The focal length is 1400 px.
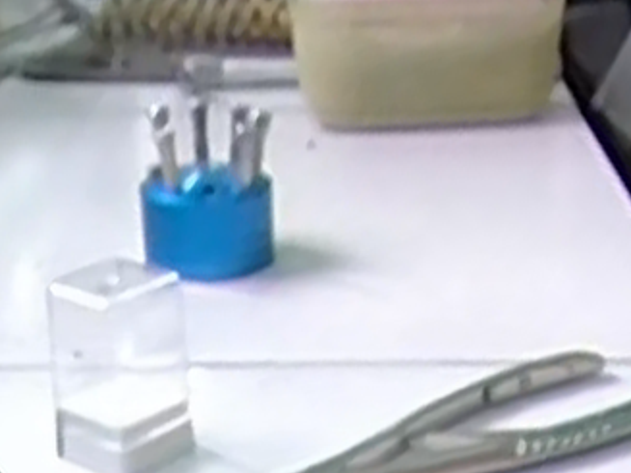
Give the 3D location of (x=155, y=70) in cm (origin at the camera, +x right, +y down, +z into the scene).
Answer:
(-11.4, -11.8, 100.3)

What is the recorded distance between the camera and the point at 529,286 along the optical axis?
76.5cm

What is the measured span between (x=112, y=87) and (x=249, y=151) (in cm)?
41.1

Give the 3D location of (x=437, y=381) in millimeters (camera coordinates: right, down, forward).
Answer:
(47, 57, 545)

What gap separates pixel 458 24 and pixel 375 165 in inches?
3.85

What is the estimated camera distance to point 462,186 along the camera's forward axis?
807 mm

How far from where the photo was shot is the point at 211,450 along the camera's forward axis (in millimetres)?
578

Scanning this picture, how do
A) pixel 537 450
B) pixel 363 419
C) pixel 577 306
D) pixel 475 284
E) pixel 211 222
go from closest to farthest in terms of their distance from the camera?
pixel 537 450 → pixel 363 419 → pixel 211 222 → pixel 577 306 → pixel 475 284

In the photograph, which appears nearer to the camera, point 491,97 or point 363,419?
point 363,419

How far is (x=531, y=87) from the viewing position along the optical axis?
858 millimetres

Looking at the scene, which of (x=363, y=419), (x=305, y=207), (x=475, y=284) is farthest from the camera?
(x=305, y=207)

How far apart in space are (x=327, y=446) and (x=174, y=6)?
2.130 feet

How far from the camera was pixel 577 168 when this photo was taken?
29.98 inches

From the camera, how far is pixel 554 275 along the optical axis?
748 millimetres

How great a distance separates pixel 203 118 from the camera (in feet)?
2.159

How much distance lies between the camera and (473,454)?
1.488 ft

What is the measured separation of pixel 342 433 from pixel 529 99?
36.2 centimetres

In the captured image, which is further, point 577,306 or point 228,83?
point 228,83

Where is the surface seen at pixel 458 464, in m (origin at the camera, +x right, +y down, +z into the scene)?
(0.046, 0.073, 0.445)

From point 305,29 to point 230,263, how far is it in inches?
11.70

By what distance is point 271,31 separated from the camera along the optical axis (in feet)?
3.649

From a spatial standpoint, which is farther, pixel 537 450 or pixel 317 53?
pixel 317 53

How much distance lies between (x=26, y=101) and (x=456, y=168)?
0.392m
